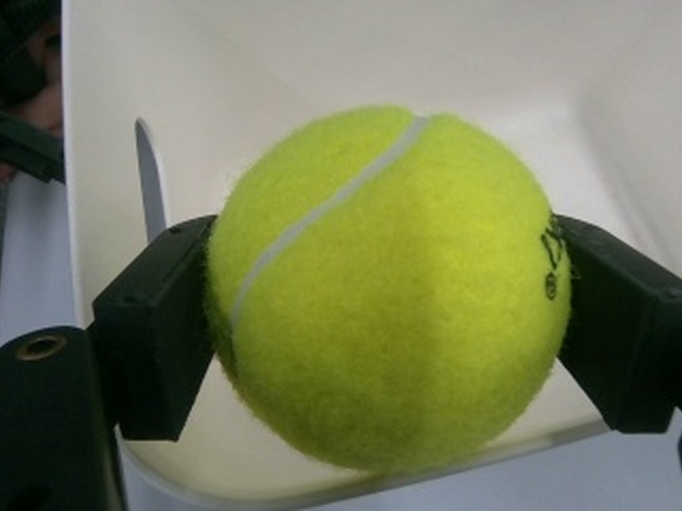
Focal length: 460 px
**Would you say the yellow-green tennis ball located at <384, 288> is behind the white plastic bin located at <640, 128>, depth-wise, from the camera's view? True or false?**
false

